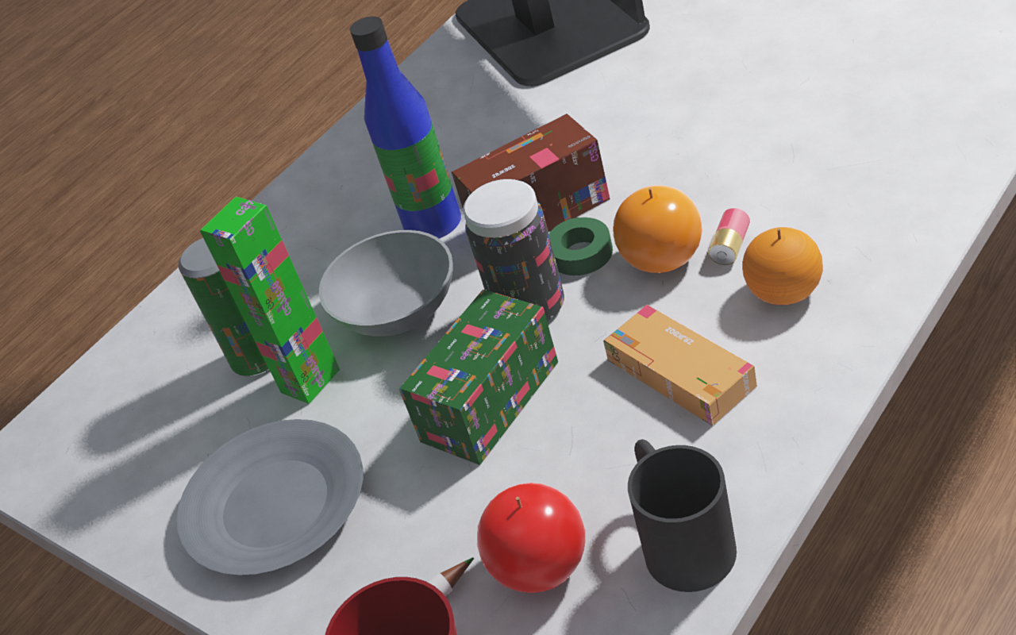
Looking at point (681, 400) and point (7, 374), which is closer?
point (681, 400)

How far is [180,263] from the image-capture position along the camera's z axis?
3.727ft

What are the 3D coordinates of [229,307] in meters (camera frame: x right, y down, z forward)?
(-0.245, -0.009, 1.149)

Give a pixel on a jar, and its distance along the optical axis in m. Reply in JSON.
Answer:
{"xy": [513, 244], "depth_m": 1.102}

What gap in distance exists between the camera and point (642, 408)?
1079mm

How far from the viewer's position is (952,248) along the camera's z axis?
113.2cm

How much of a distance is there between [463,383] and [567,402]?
104 millimetres

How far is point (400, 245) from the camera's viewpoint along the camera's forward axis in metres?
1.254

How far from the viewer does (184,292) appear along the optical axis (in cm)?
132.5

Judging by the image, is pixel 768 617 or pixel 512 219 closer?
pixel 512 219

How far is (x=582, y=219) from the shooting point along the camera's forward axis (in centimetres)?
124.0

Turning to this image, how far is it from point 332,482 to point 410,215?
0.310 meters

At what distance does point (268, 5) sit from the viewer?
3144 millimetres

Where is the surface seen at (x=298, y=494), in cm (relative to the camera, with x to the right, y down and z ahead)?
(-17.4, 14.8, 108.9)

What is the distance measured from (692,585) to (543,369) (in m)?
0.255

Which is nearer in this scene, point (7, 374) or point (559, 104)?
point (559, 104)

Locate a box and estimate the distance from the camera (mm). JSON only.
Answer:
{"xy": [271, 298], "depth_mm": 1092}

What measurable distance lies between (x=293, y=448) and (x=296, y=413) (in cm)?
5.0

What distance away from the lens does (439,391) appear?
1.047 meters
